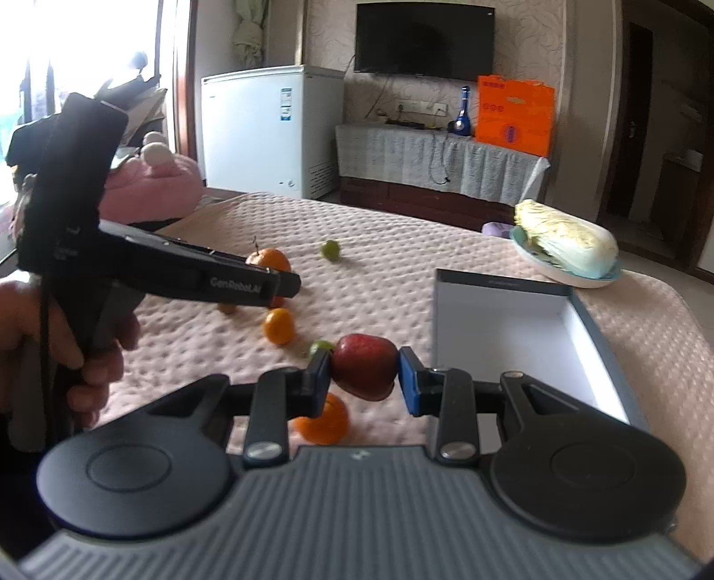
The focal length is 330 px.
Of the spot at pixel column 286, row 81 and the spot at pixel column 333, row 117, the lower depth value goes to the spot at pixel column 286, row 81.
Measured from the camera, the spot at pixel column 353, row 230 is 0.55 m away.
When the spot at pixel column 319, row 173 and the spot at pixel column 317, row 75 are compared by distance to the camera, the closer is the spot at pixel column 317, row 75.
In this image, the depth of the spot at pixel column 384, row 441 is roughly 0.22 m.
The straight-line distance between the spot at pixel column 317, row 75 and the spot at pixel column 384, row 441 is 1.96 m.
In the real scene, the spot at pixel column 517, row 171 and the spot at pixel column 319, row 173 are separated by 1.19 m, point to point.
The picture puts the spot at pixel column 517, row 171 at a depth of 1.54 m.
